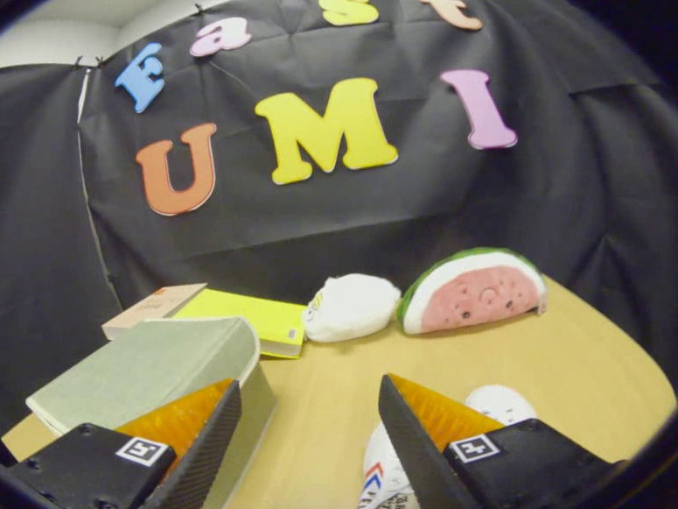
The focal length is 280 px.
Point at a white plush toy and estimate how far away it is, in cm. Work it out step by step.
Pixel: (351, 307)
Edge pixels: (303, 314), (399, 298)
Size in the image = sqrt((399 - 303)^2 + (314 - 298)^2) = 97 px
Actual size ≈ 18.2 cm
Distance = focal length * actual size / size in the image = 280 * 18.2 / 97 = 52.5 cm
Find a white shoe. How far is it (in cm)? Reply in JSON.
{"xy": [499, 401], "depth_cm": 21.9}
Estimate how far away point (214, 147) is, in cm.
72.2
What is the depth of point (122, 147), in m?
0.750
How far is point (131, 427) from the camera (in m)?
0.079
